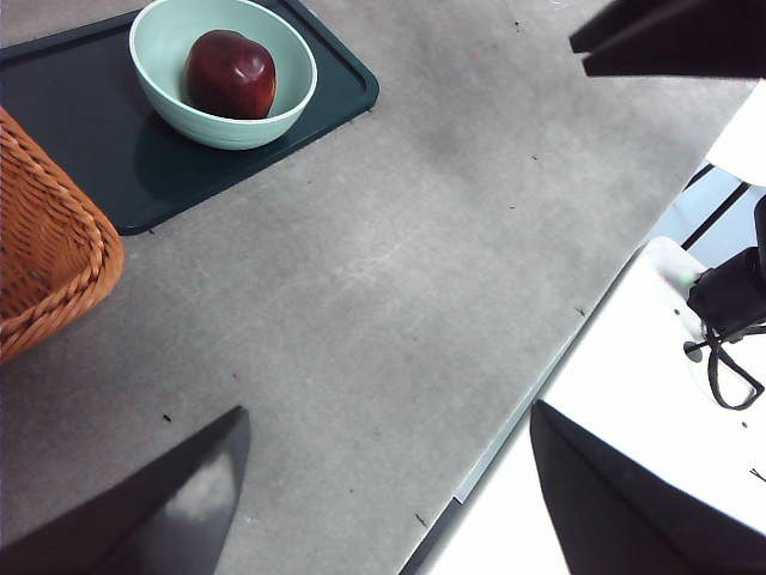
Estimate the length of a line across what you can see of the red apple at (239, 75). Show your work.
Actual span ≈ 6.0 cm
Edges: (185, 65), (275, 83)
Apparent span = √((275 - 185)² + (83 - 65)²) = 92 px
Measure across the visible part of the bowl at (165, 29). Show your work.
Actual span ≈ 11.6 cm
Edges: (138, 74), (316, 74)
Apparent span = 316 - 138 = 178 px
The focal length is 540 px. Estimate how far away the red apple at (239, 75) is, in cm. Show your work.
Depth = focal length · actual span / apparent span = 540 · 6.0 / 92 = 35.2 cm
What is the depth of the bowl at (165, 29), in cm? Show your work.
Depth = focal length · actual span / apparent span = 540 · 11.6 / 178 = 35.2 cm
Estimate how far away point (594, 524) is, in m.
0.091
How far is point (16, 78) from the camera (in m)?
0.365
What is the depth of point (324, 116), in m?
0.446
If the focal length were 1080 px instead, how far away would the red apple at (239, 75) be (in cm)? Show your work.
Depth = focal length · actual span / apparent span = 1080 · 6.0 / 92 = 70.4 cm
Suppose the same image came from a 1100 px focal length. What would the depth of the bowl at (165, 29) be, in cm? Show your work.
Depth = focal length · actual span / apparent span = 1100 · 11.6 / 178 = 71.7 cm
